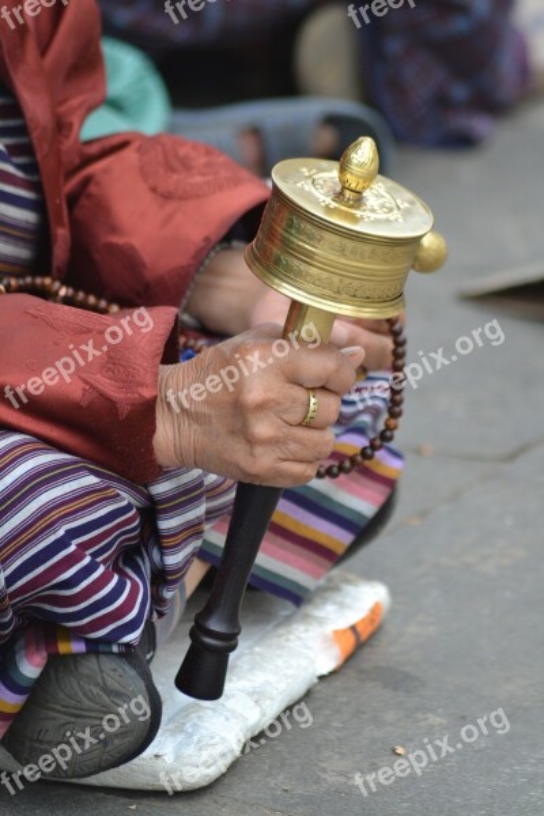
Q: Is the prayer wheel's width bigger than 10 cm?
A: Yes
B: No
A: B
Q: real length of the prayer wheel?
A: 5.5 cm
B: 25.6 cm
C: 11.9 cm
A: B
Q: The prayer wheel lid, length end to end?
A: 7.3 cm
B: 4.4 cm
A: A
